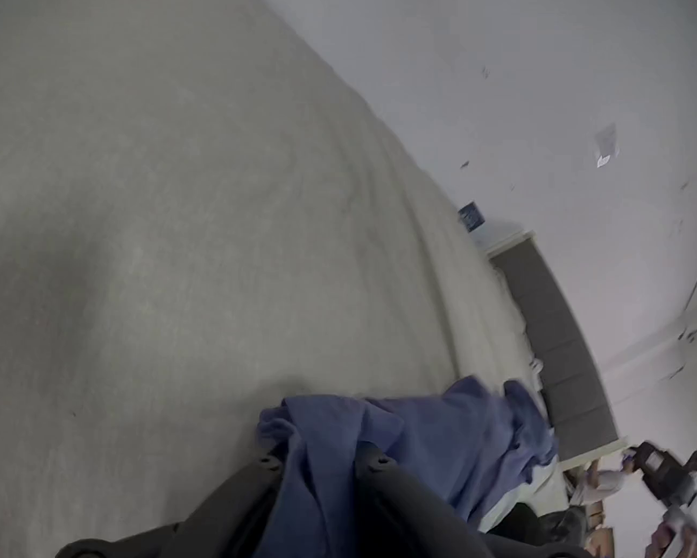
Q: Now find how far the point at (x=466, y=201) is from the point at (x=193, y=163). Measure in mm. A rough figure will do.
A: 1508 mm
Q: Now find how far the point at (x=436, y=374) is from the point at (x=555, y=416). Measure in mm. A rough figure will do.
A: 1155 mm
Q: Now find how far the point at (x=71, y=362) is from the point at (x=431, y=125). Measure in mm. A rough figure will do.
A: 1322 mm
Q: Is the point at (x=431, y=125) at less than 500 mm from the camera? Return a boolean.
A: False
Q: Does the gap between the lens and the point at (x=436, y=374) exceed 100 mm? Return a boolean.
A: True
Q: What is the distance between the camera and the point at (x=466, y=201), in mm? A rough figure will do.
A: 1441 mm
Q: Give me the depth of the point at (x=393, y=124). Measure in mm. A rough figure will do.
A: 1120 mm
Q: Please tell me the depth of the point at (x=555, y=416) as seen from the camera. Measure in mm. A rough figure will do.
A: 984 mm
